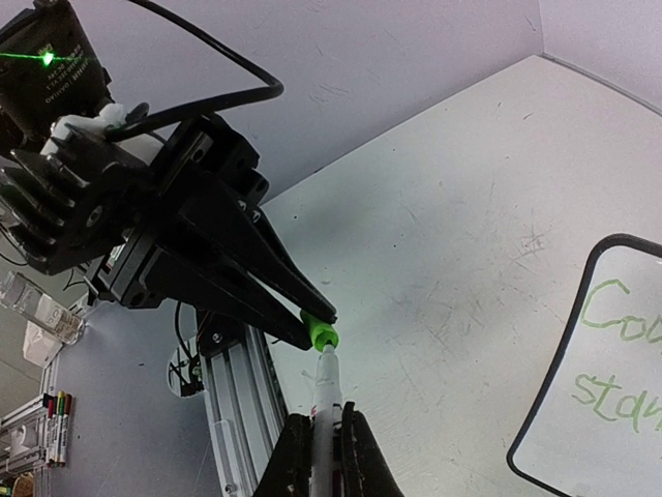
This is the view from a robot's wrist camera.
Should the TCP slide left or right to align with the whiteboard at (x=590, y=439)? right
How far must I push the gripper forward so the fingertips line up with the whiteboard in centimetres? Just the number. 3
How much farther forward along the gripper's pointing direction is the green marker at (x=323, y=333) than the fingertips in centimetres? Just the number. 5
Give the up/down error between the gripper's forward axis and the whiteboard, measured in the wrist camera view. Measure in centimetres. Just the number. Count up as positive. -10
